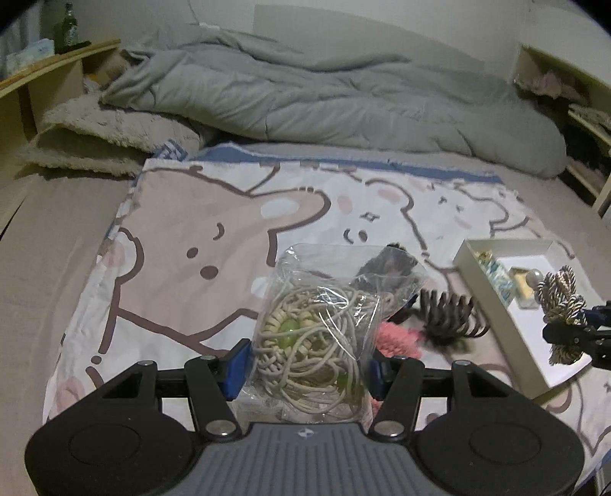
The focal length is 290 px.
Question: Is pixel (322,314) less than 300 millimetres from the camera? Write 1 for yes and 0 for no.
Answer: 1

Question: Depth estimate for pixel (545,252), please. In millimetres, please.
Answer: 483

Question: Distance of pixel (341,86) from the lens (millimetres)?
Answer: 774

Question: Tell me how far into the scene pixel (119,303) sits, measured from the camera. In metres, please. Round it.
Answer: 0.31

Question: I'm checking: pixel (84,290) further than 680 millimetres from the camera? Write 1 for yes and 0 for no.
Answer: 0

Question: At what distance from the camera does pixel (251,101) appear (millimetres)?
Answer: 580

